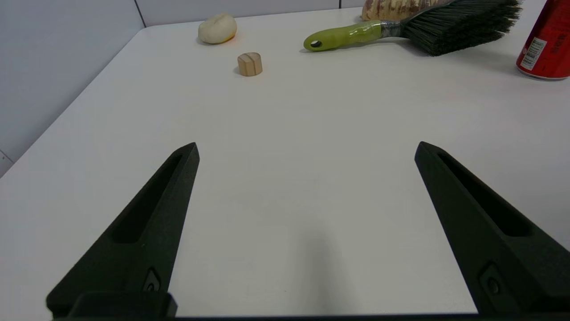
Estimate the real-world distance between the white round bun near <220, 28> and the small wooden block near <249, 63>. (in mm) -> About 141 millimeters apart.
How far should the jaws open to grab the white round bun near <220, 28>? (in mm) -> 68 millimeters or so.
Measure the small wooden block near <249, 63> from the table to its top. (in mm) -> Its top is 23 millimeters up.
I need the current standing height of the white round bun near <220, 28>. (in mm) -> Its top is 39 millimeters up.
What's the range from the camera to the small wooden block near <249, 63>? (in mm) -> Roughly 386 millimeters from the viewpoint.
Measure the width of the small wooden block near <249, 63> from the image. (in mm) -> Just about 32 millimeters.
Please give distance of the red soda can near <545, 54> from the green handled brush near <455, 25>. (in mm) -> ~107 millimeters
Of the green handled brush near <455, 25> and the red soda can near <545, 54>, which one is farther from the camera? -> Probably the green handled brush.
